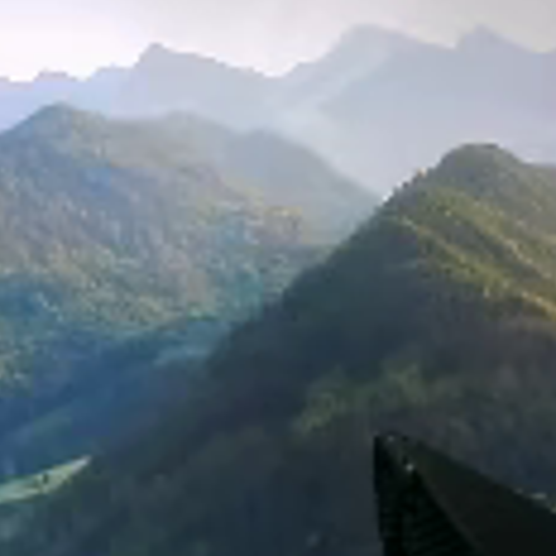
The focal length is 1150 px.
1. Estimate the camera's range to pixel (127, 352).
655 millimeters.
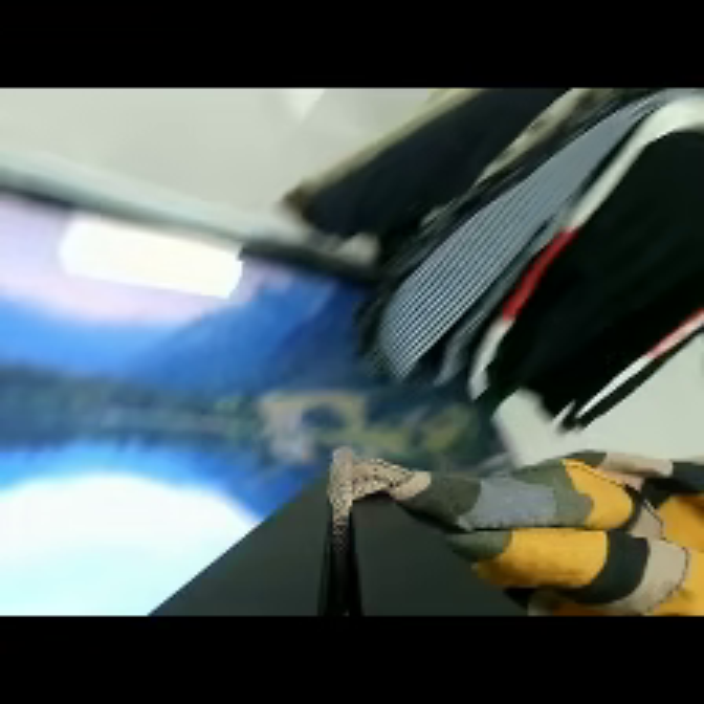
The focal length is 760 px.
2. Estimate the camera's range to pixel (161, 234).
1099 millimeters.
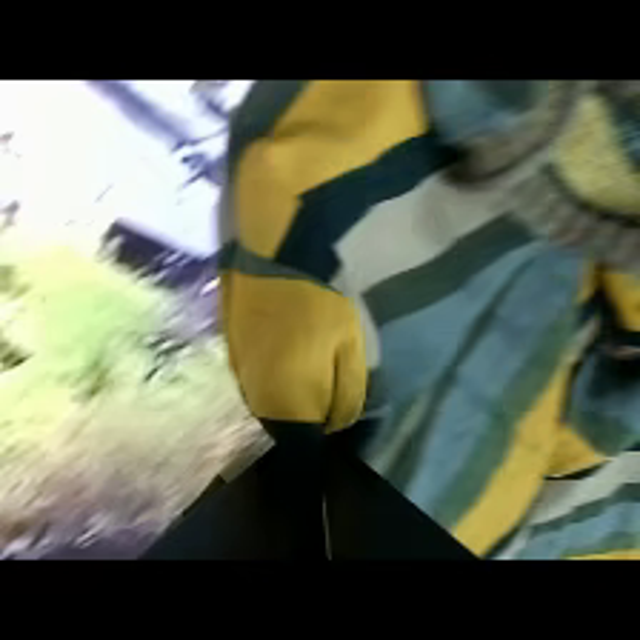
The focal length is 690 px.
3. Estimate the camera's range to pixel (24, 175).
141 millimeters.
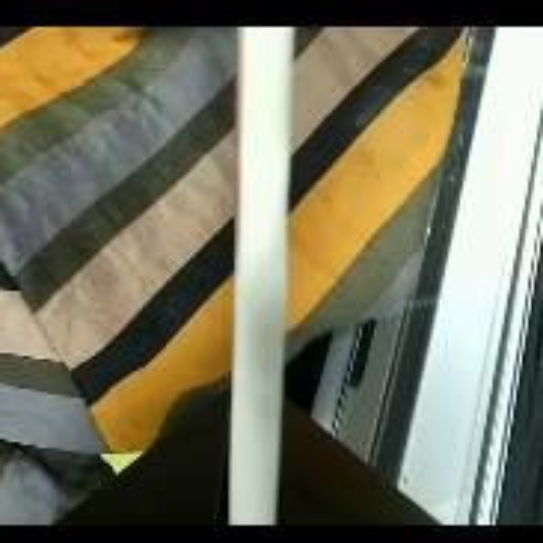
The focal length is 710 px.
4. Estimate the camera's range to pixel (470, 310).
308 millimeters.
